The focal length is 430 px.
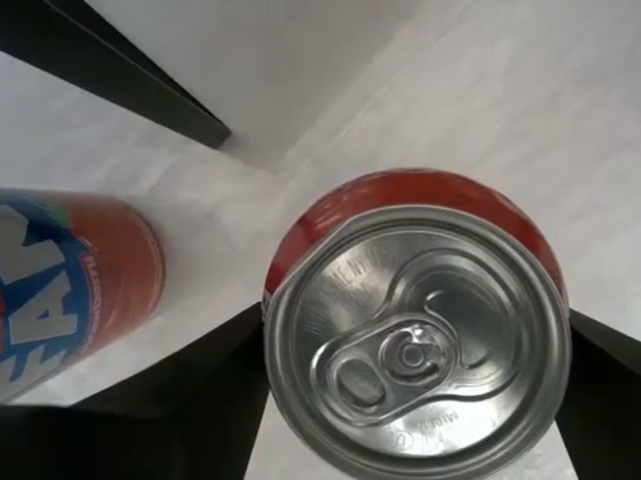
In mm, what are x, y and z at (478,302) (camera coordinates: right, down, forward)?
(30, 12, 80)

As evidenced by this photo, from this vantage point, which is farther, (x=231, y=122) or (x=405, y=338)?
(x=231, y=122)

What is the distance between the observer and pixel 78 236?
5.64 inches

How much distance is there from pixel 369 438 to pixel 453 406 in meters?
0.018

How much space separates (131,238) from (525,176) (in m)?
0.173

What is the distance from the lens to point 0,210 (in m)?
0.123

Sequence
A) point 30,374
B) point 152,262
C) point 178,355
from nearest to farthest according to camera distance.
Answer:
point 178,355, point 30,374, point 152,262

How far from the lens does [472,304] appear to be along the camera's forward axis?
0.265ft

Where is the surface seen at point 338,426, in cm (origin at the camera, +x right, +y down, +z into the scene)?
(0.4, 3.7, 8.6)

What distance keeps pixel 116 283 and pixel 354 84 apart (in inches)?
4.99

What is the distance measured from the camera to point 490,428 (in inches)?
3.23

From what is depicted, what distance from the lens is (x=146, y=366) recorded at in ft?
0.688

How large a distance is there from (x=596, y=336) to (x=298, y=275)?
5.9 cm

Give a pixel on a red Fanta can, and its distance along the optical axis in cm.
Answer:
(31, 294), 11.6 cm

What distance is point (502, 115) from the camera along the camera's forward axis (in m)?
0.192

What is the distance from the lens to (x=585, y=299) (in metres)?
0.198

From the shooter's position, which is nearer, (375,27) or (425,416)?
(425,416)

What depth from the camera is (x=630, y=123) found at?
0.190 metres
